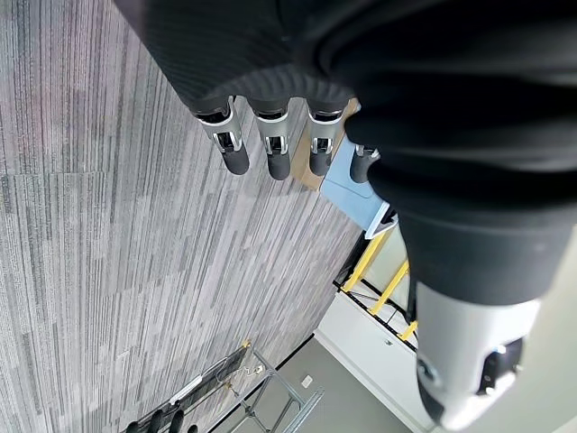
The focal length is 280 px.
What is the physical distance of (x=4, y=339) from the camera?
704mm

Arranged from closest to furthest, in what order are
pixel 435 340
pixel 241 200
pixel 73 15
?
pixel 435 340 → pixel 73 15 → pixel 241 200

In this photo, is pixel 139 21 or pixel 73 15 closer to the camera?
pixel 139 21

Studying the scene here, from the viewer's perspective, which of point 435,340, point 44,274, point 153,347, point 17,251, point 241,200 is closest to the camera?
point 435,340

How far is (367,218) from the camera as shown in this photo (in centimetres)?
100.7

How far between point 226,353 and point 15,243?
1446 millimetres

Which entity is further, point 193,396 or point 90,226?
point 193,396

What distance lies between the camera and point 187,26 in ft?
0.211

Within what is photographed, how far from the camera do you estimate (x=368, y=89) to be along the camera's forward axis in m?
0.057

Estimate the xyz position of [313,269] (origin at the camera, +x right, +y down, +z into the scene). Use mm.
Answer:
(136, 269, 2066)

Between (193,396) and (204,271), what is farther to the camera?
(193,396)

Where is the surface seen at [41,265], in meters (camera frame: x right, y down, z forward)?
(-0.595, 0.077, 0.662)

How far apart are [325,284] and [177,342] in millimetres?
1505

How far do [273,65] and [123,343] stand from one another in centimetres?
123.4

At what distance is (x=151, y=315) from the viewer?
105.4 cm

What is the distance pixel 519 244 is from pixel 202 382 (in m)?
2.073

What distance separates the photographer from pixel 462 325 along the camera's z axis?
60 millimetres

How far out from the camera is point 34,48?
44.4cm

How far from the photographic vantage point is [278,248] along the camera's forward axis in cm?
146.5

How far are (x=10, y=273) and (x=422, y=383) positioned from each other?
2.827ft

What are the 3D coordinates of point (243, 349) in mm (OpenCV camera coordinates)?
(-358, 822, 1988)

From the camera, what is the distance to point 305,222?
1508 mm

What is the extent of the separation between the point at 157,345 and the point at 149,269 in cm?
47.8
